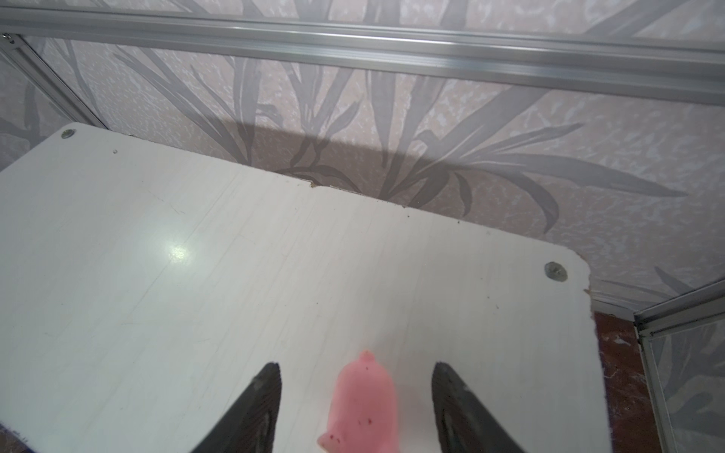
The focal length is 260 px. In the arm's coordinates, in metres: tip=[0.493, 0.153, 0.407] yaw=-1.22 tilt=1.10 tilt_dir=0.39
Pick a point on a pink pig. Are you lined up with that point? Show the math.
Pink pig: pixel (363, 408)
Going straight down, the gripper lands at: (354, 383)
Offset right in the image ≈ 0.003 m
Offset up in the image ≈ -0.009 m
Image right, in the arm's axes = (cos(yaw), sin(yaw)) = (cos(-1.22), sin(-1.22)) = (0.344, -0.939)
Image up, in the arm's axes = (-sin(yaw), cos(yaw)) = (0.939, 0.344)
Move = offset right × image right + offset up × image up = 0.003 × (0.344, -0.939) + (-0.009) × (0.939, 0.344) = (-0.007, -0.006) m
Target = tip + move = (0.493, 0.153) + (-0.007, -0.006) = (0.486, 0.147) m
Length of the move = √((-0.007)² + (-0.006)²) = 0.009 m
Lined up (within 0.02 m)? 0.009 < 0.02, so yes
